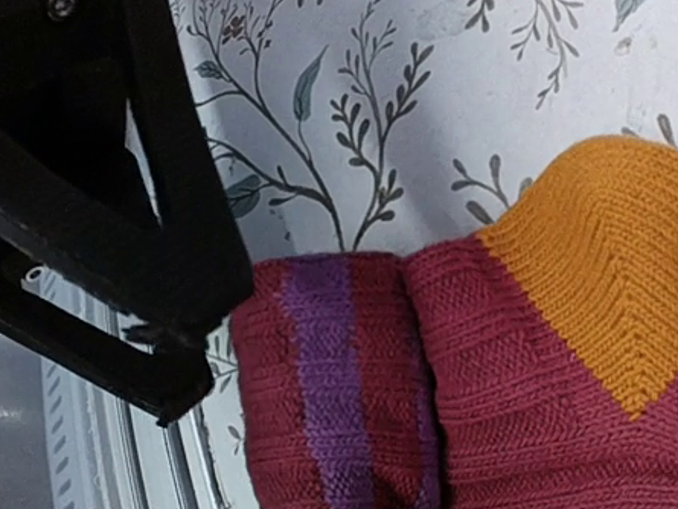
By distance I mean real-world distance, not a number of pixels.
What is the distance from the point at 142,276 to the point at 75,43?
0.05 m

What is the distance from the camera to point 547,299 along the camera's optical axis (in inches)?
3.51

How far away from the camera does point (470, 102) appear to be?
12.2 centimetres

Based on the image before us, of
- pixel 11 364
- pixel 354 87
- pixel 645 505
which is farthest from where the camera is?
pixel 11 364

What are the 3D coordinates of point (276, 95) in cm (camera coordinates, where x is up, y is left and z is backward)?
(5.6, 2.2, -17.6)

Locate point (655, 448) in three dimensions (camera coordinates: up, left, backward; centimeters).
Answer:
(-3.2, -5.3, -7.1)

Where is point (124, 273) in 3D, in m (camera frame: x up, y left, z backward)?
(-0.002, 0.029, -0.066)

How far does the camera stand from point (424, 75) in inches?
5.30

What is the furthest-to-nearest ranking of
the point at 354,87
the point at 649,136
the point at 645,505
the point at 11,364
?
1. the point at 11,364
2. the point at 354,87
3. the point at 649,136
4. the point at 645,505

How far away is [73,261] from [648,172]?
0.10 metres

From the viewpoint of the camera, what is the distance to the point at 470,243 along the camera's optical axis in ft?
0.35

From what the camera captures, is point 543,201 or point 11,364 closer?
point 543,201

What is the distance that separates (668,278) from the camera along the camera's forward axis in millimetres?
76

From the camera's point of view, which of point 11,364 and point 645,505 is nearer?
point 645,505

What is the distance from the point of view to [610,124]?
0.10m

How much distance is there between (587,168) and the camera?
0.301 feet

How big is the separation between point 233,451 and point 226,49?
164mm

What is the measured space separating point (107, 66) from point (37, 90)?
19 millimetres

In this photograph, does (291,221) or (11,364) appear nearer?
(291,221)

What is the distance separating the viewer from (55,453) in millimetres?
216

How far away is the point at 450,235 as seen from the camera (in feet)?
0.38

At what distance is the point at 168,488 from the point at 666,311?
154 mm

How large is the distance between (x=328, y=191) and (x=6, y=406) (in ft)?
0.93
